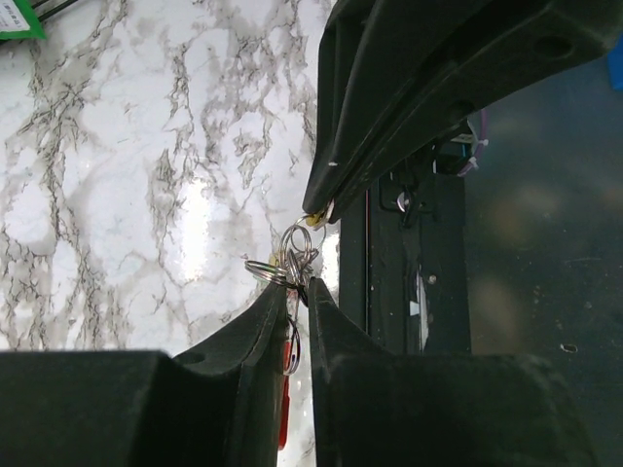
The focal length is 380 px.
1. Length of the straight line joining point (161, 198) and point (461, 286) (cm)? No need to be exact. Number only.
37
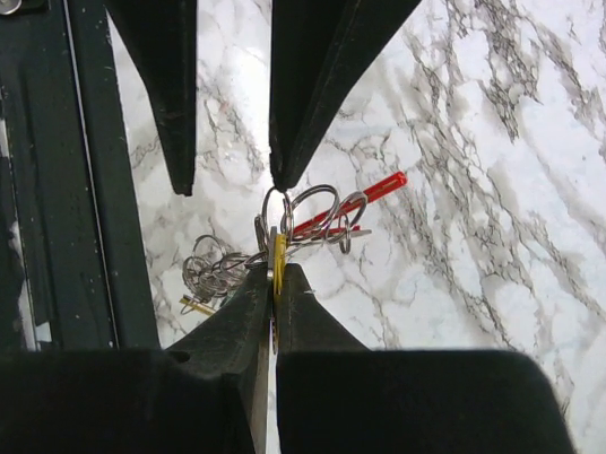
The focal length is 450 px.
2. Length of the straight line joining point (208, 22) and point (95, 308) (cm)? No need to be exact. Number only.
29
